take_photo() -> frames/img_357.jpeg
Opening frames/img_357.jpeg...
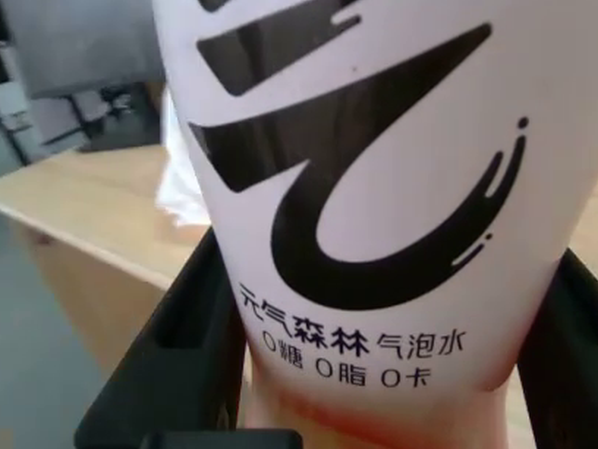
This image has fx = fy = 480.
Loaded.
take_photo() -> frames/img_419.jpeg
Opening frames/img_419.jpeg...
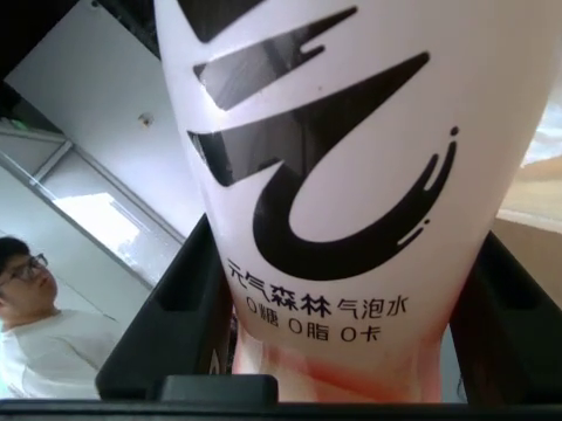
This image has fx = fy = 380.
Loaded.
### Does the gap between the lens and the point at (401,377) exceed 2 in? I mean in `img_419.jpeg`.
Yes

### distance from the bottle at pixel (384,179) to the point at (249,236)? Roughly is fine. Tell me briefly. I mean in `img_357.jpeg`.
1 in

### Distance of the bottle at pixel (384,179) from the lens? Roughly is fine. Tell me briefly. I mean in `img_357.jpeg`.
Looks like 2 in.

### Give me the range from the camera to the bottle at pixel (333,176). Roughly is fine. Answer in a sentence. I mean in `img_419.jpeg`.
I'd say 2 in.

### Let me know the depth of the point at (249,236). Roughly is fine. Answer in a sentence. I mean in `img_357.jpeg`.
I'd estimate 3 in.

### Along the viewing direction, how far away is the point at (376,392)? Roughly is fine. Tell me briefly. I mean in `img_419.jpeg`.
Maybe 3 in.

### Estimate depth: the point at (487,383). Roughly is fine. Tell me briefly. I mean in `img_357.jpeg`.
Depth: 3 in.

